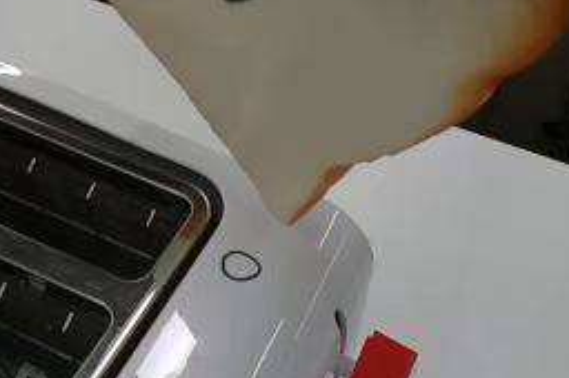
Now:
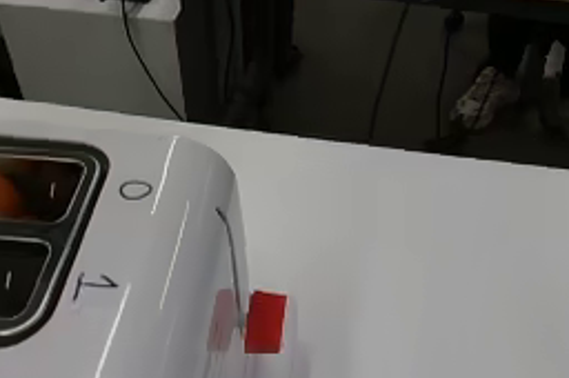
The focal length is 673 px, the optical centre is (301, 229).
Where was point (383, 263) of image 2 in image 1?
[487, 289]
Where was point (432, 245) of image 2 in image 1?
[548, 280]
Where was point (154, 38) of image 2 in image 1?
out of view
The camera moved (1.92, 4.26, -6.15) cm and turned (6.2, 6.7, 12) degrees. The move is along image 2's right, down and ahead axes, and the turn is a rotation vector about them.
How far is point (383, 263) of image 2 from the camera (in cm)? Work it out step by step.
In image 1: (487, 289)
Lens distortion: small
Corrected for the turn = (487, 289) rotated by (-6.2, -6.7, -12) degrees = (423, 329)
Parallax in y = 329 - 263 = 66 px
Pixels from centre = 329 - 229 = 100 px
Depth = (focal length · move down - pixels from centre · move ahead) / parallax = (673 · 4.26 - 100 · (-6.15)) / 66 = (2866.98 - (-615)) / 66 = 3481.98 / 66 = 52.8 cm
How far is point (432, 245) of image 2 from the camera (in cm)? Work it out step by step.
In image 1: (548, 280)
Lens distortion: small
Corrected for the turn = (548, 280) rotated by (-6.2, -6.7, -12) degrees = (477, 307)
Parallax in y = 307 - 245 = 62 px
Pixels from centre = 307 - 229 = 78 px
Depth = (focal length · move down - pixels from centre · move ahead) / parallax = (673 · 4.26 - 78 · (-6.15)) / 62 = (2866.98 - (-479.7)) / 62 = 3346.68 / 62 = 54.0 cm
